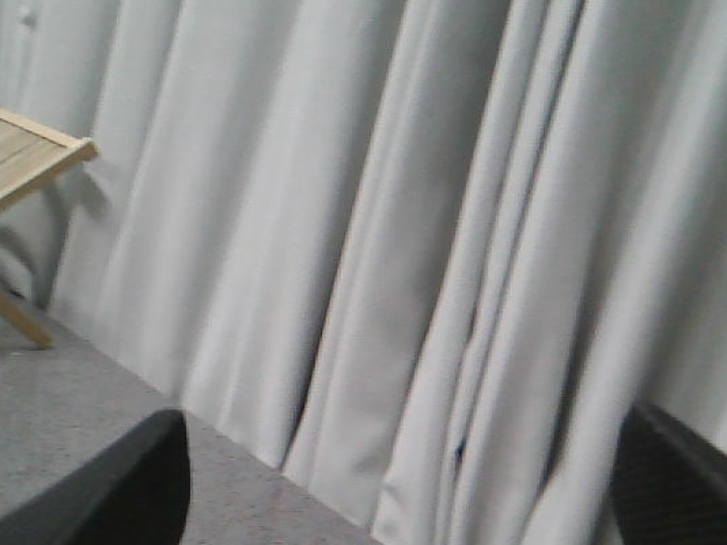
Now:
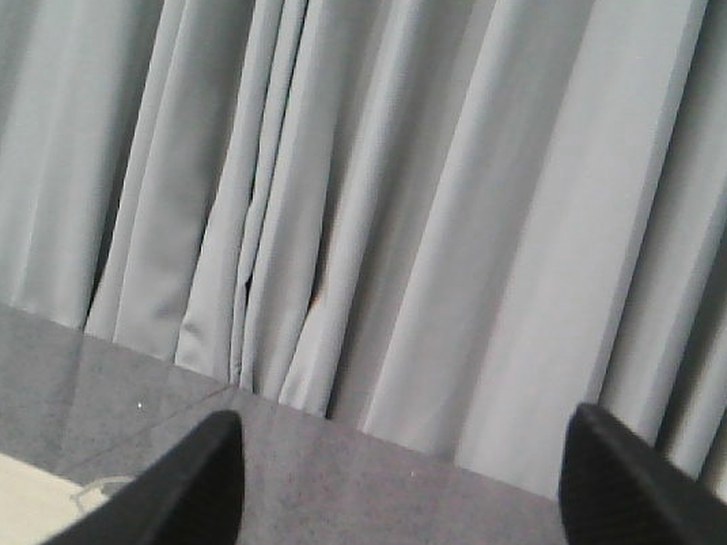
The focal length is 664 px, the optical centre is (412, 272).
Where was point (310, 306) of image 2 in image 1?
[544, 485]
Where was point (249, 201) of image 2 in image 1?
[467, 341]
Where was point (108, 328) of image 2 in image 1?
[305, 474]
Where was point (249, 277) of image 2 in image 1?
[462, 442]
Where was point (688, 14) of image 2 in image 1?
out of view
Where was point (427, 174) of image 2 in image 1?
out of view
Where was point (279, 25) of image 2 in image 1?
[520, 105]
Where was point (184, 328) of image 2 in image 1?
[385, 489]
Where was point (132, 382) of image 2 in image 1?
out of view
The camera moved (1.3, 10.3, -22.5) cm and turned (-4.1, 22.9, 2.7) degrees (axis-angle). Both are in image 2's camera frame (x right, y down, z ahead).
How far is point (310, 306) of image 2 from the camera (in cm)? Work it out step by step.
Match in image 1: (544, 485)
Lens distortion: small
With the camera's turn undone = (544, 485) rotated by (4.1, -22.9, -2.7) degrees = (284, 433)
Shift in y = 433 - 306 = 127 px
Pixels from centre = 433 - 272 = 161 px
Depth = (focal length * move down - pixels from centre * move ahead) / shift = (664 * 10.3 - 161 * (-22.5)) / 127 = (6839.2 - (-3622.5)) / 127 = 10461.7 / 127 = 82.4 cm
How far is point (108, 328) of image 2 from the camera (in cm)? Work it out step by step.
Match in image 1: (305, 474)
Lens distortion: small
With the camera's turn undone = (305, 474) rotated by (4.1, -22.9, -2.7) degrees = (13, 462)
Shift in y = 462 - 328 = 134 px
Pixels from centre = 462 - 272 = 190 px
Depth = (focal length * move down - pixels from centre * move ahead) / shift = (664 * 10.3 - 190 * (-22.5)) / 134 = (6839.2 - (-4275)) / 134 = 11114.2 / 134 = 82.9 cm
